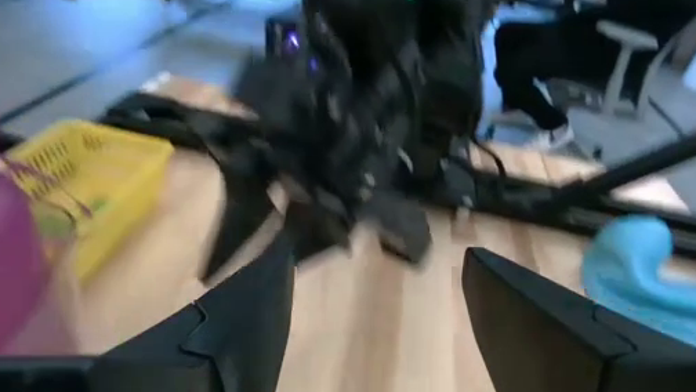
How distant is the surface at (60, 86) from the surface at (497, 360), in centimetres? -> 289.3 centimetres
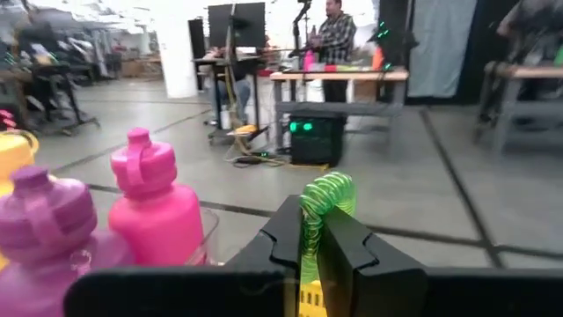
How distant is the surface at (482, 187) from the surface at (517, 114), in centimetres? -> 88.8 centimetres
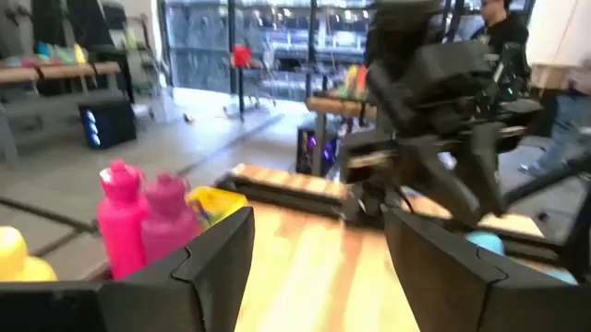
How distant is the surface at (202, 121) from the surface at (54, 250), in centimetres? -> 286.8 centimetres
